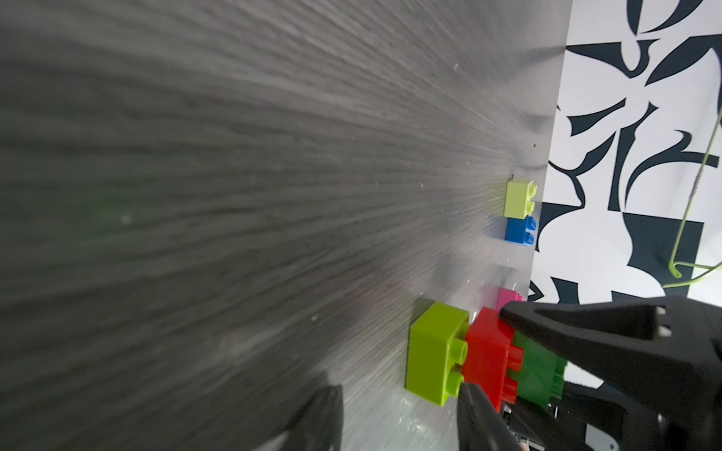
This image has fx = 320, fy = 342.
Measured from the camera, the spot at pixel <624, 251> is 61.9 centimetres away.
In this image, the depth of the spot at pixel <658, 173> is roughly 57.4 centimetres.
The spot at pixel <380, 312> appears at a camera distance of 11.6 centimetres.
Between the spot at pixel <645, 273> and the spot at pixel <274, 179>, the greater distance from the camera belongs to the spot at pixel <645, 273>.
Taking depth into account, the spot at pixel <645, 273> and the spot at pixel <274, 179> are 82.3 centimetres apart.
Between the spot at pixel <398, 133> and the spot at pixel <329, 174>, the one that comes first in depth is the spot at pixel <329, 174>.
